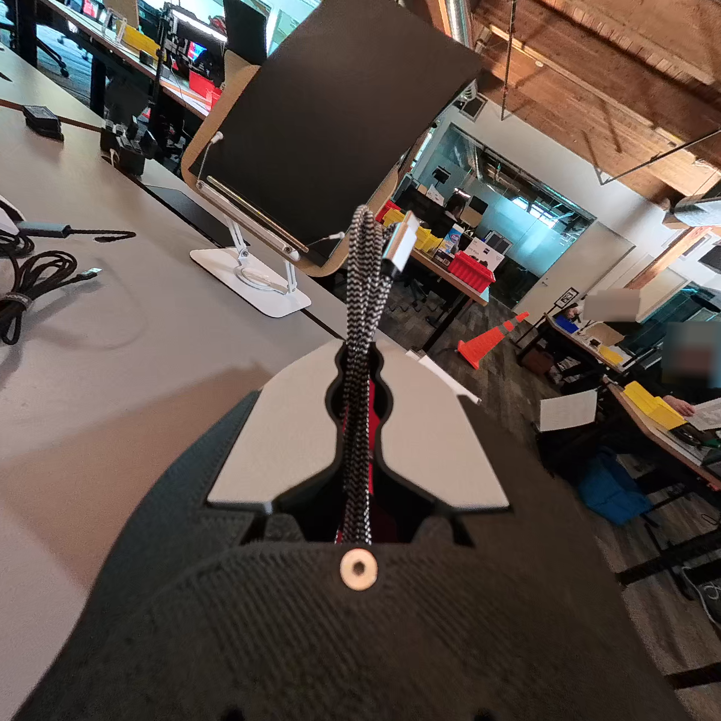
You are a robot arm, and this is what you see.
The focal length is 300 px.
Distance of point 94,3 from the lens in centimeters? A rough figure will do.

355 centimetres

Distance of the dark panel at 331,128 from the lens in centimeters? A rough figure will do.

50 centimetres

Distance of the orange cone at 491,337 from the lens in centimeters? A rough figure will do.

301 centimetres

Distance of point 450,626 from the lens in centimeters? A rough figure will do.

4 centimetres

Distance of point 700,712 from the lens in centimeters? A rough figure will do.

133 centimetres

